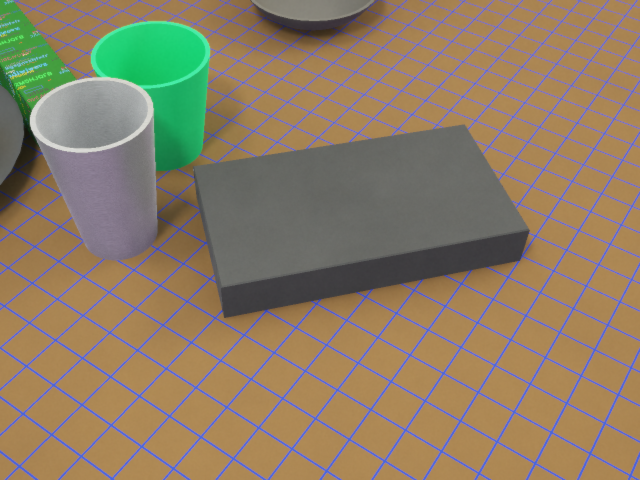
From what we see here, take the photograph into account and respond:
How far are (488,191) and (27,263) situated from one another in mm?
301

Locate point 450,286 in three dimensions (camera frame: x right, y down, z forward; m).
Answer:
(0.083, 0.029, 0.493)

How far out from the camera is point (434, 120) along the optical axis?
607 mm

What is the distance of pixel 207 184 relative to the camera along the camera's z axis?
50.8 cm

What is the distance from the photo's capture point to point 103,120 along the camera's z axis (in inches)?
19.05

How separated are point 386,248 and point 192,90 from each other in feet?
0.547

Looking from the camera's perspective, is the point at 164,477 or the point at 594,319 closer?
the point at 164,477

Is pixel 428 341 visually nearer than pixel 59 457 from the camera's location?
No

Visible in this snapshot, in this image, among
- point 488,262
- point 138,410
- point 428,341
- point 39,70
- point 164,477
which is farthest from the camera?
point 39,70

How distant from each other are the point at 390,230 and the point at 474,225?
0.053 meters

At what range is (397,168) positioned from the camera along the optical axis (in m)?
0.523

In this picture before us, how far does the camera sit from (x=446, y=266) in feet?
1.615

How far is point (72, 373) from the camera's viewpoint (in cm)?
44.3

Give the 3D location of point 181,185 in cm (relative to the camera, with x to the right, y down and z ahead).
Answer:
(-9.8, -3.8, 55.1)

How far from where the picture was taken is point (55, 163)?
436 millimetres

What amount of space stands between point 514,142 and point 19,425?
39.4 centimetres

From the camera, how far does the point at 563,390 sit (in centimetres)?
44.3
